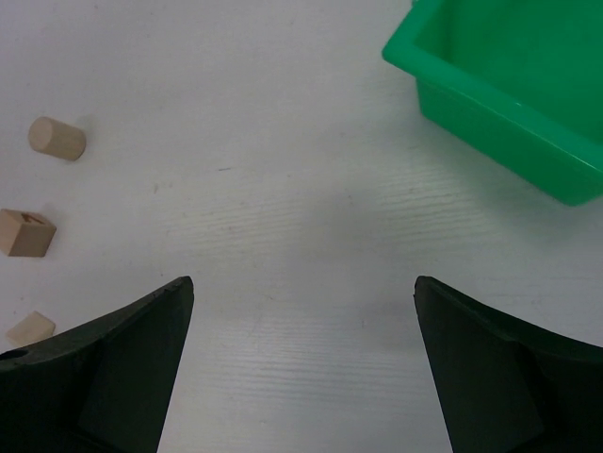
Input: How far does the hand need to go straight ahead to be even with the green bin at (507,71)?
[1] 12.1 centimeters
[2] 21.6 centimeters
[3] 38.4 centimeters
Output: 1
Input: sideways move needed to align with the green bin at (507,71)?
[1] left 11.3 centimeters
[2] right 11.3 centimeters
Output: 2
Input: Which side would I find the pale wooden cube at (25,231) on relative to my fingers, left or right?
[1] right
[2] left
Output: 2
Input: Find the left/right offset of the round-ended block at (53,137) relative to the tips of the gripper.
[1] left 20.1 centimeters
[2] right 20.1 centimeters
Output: 1
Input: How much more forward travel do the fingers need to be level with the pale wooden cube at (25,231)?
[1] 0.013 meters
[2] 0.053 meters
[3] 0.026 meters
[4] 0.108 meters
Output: 4
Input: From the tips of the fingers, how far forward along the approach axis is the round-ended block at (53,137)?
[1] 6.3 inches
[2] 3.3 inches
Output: 1
